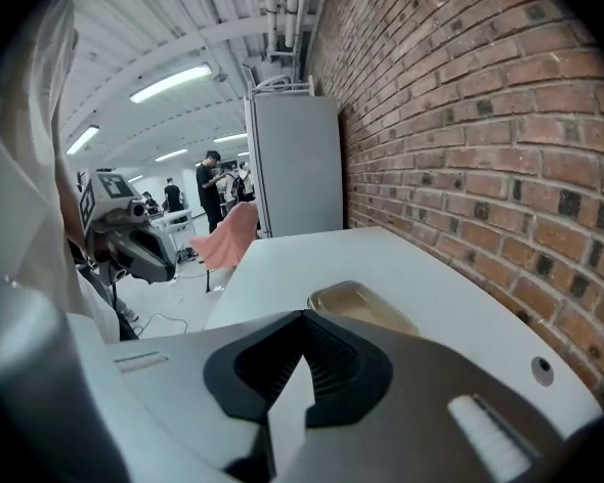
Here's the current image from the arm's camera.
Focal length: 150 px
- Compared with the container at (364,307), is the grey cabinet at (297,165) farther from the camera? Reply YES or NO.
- YES
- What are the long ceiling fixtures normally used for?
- Lighting the room
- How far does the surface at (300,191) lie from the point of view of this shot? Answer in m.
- 0.934 m
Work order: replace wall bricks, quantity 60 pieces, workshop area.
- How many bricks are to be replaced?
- The work order calls for 60 pieces.
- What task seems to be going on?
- A gripper is being held over a white table, perhaps to handle the shallow container there.
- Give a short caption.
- Gripper view of a white table beside a brick wall
